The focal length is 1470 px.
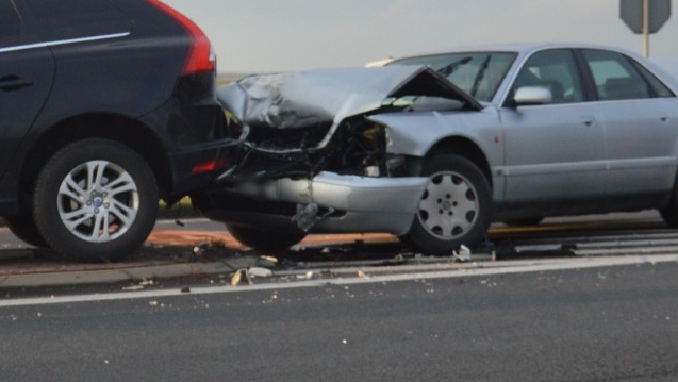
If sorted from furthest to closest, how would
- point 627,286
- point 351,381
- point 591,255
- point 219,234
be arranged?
1. point 219,234
2. point 591,255
3. point 627,286
4. point 351,381

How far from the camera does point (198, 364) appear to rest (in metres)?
6.44

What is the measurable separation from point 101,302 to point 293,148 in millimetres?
2377

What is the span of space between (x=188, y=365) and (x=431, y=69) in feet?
13.7

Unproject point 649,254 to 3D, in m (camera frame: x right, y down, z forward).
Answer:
(2.19, 0.45, 10.31)

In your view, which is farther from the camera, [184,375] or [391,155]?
[391,155]

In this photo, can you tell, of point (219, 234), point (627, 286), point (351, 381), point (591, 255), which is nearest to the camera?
point (351, 381)

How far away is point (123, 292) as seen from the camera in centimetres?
858

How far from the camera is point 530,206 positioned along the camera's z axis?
431 inches

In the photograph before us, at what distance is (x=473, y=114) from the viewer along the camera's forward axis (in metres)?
10.6

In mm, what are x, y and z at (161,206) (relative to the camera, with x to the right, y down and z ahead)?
(-1869, 167, 15539)

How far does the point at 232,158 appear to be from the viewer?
9.72m

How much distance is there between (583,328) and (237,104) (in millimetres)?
4152

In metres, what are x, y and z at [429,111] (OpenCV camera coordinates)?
(0.64, -0.57, 10.44)

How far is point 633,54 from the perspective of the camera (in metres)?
12.2

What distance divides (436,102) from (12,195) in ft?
10.5

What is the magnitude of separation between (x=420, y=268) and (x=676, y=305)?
205 cm

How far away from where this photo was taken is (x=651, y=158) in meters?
11.8

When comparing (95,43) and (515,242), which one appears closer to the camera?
(95,43)

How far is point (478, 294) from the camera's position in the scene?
27.9 ft

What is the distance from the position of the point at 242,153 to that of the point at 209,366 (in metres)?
3.93

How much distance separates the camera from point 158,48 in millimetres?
9337

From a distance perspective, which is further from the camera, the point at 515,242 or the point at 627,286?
the point at 515,242
